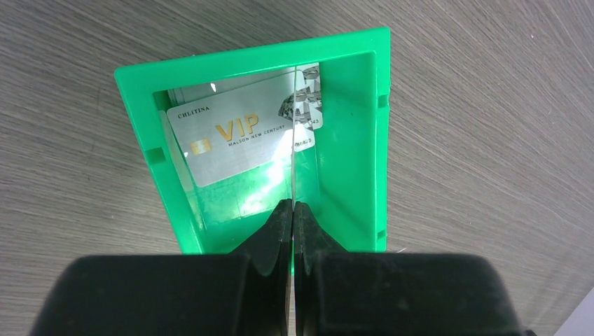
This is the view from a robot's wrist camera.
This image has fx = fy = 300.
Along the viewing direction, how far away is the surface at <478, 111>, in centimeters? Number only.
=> 30.4
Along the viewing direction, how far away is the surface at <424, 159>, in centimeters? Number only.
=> 30.0
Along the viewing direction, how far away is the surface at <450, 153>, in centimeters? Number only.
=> 31.2
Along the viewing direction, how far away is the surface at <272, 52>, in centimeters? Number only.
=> 12.5
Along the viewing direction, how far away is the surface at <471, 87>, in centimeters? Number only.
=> 28.6
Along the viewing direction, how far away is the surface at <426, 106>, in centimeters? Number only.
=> 27.4
